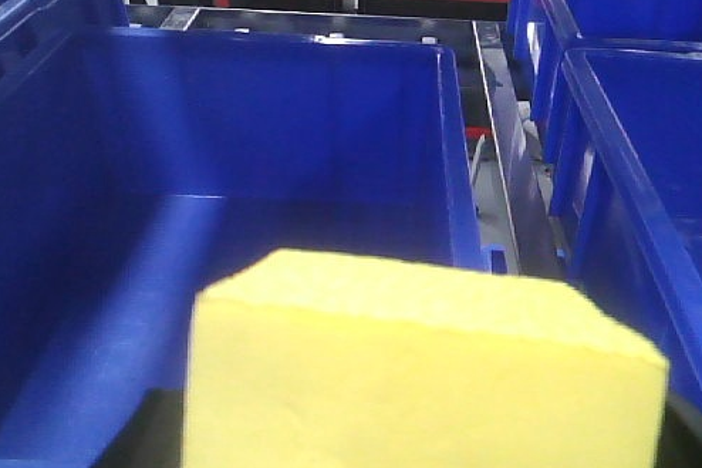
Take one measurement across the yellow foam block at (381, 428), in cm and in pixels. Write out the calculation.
True size ≈ 5.3 cm
Opposite edges: (184, 428), (660, 428)
Size in pixels = 660 - 184 = 476 px
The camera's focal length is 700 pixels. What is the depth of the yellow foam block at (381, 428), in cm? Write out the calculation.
Distance = focal length * true size / size in pixels = 700 * 5.3 / 476 = 7.8 cm
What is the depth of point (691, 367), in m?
0.349
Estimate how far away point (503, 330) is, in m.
0.074
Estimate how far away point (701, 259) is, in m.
0.672
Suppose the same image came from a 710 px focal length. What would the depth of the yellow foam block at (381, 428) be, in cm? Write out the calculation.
Distance = focal length * true size / size in pixels = 710 * 5.3 / 476 = 7.9 cm
